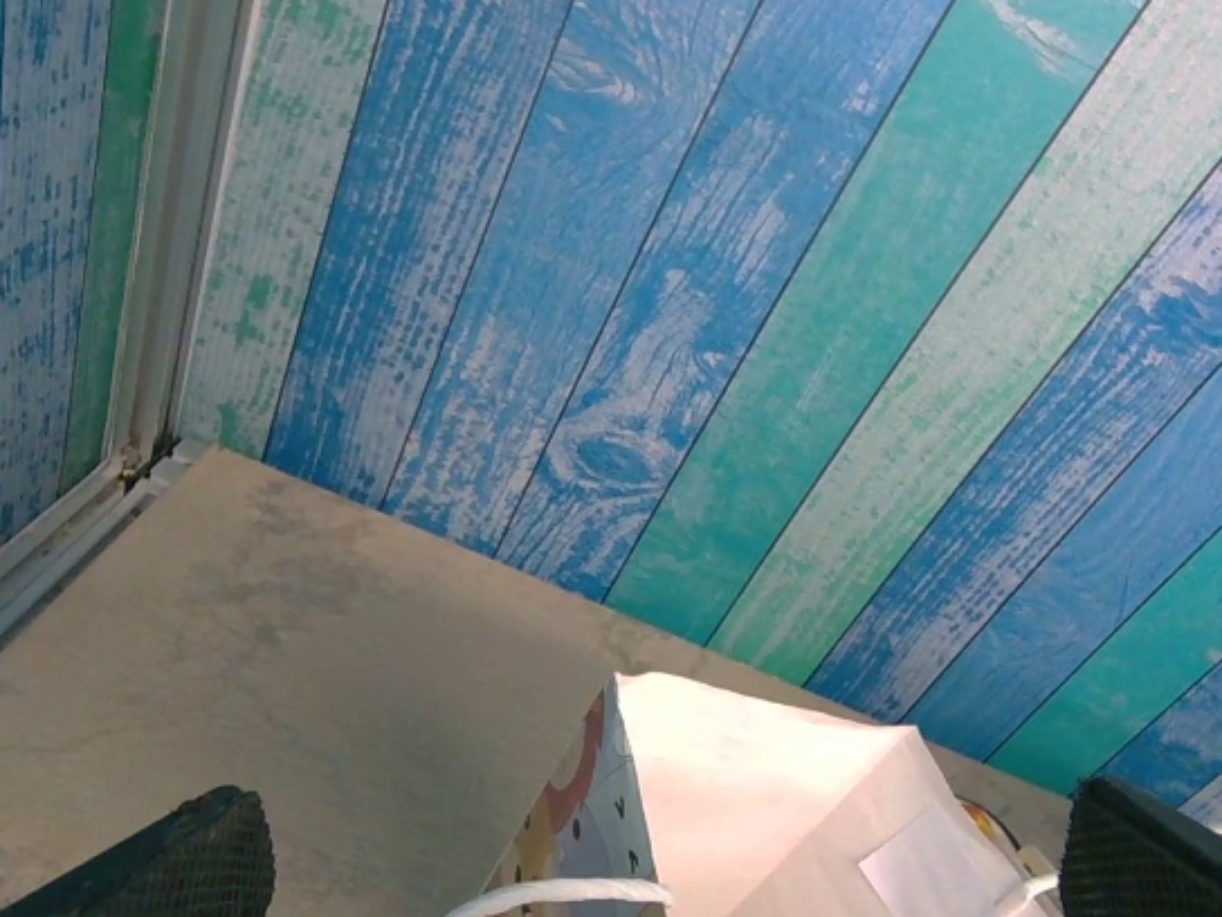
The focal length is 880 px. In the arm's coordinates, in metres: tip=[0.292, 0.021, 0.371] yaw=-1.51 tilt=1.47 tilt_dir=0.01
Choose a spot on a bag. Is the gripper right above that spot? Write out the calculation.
Bag: pixel (836, 884)
Where the gripper would land: below the picture
Gap right in the picture ≈ 0.145 m
Gap up in the picture ≈ 0.132 m
Picture right, in the arm's axes = (cos(yaw), sin(yaw)) = (cos(-1.51), sin(-1.51)) = (0.061, -0.998)
Picture up, in the arm's axes = (-sin(yaw), cos(yaw)) = (0.998, 0.061)
Move = gap right * picture right + gap up * picture up = 0.145 * (0.061, -0.998) + 0.132 * (0.998, 0.061) = (0.141, -0.137) m
Target = tip + move = (0.292, 0.021) + (0.141, -0.137) = (0.433, -0.116) m
Distance to move = sqrt(0.141^2 + (-0.137)^2) = 0.197 m
Lined up (within 0.02 m)? 0.197 >= 0.02, so no
